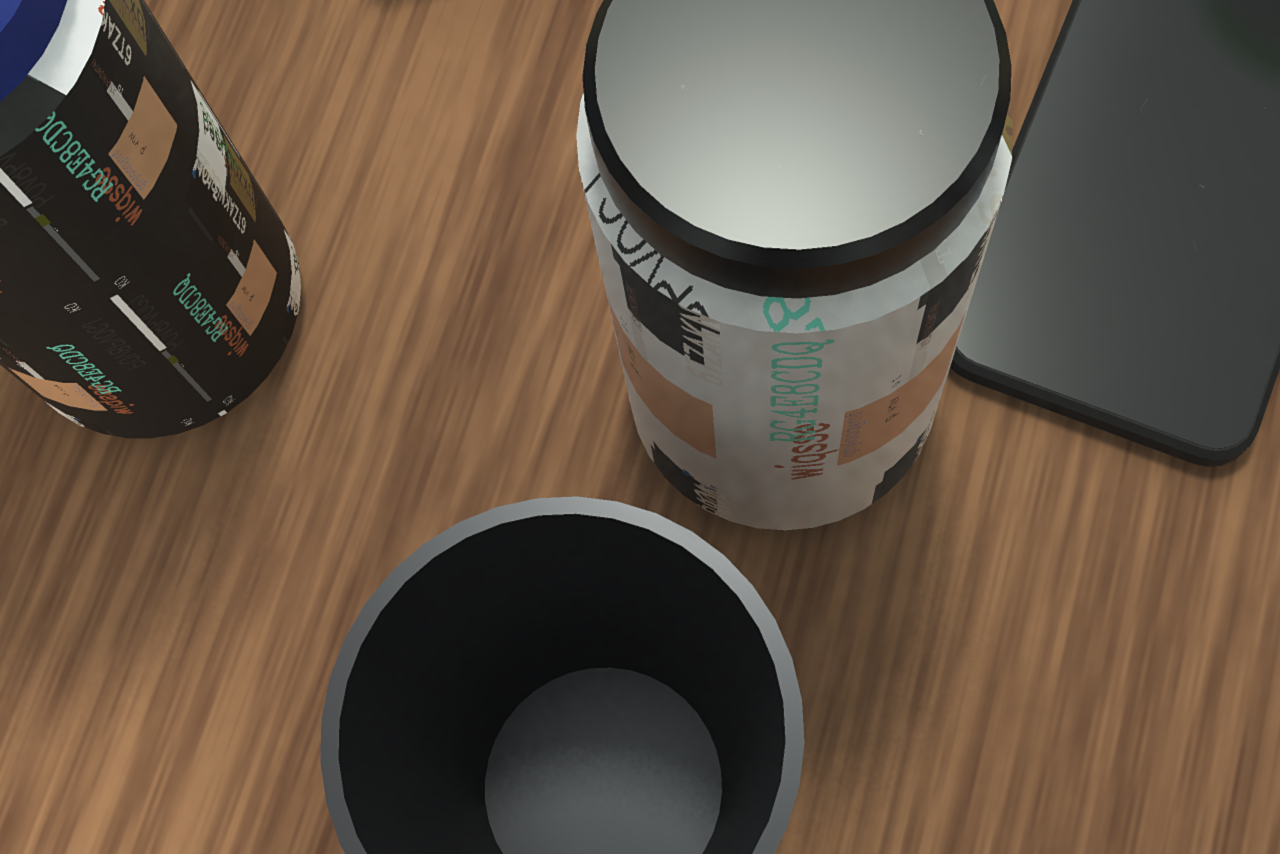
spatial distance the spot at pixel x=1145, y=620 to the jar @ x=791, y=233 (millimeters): 163
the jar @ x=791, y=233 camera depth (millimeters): 237
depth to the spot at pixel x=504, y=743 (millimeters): 356
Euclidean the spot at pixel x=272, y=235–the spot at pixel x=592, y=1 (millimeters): 103
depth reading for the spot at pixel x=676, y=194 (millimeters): 240
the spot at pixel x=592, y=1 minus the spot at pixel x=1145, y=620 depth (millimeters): 55
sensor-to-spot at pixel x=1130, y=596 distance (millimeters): 361
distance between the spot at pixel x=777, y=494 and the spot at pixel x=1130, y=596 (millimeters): 83
